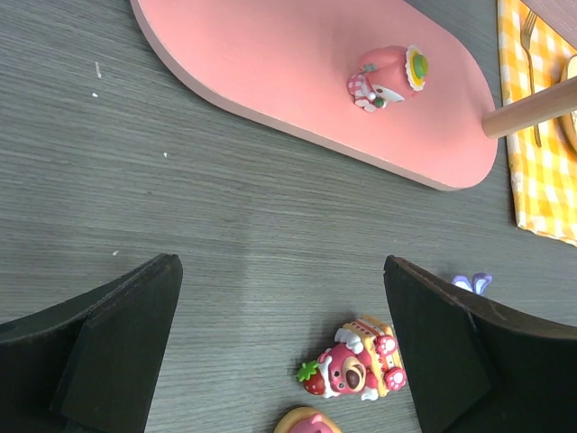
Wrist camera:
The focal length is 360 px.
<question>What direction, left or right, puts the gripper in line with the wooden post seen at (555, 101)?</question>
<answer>right</answer>
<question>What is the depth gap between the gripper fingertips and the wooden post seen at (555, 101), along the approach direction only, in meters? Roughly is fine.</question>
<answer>0.21</answer>
